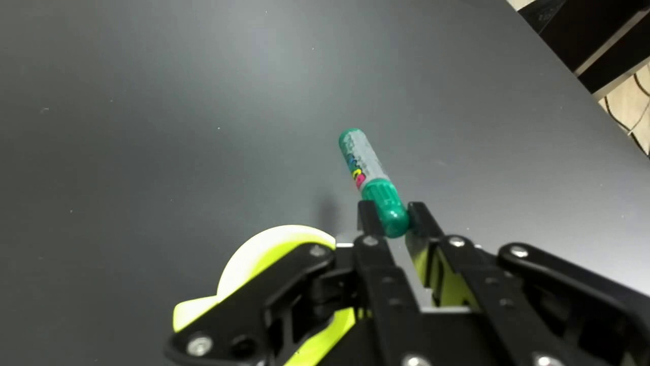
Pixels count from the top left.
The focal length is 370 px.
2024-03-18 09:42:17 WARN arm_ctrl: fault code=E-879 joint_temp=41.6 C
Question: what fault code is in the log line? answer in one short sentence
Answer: the fault code is E-879.

Question: how much further back is pixel (493, 157) compared to pixel (542, 256)
Answer: About 240 millimetres

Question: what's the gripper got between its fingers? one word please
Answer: marker

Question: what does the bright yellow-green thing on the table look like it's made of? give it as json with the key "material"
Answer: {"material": "plastic"}

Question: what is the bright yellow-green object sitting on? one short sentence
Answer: it's sitting on the dark table.

Question: Depth of the marker @ (368, 165) from the viewer?
Answer: About 205 millimetres

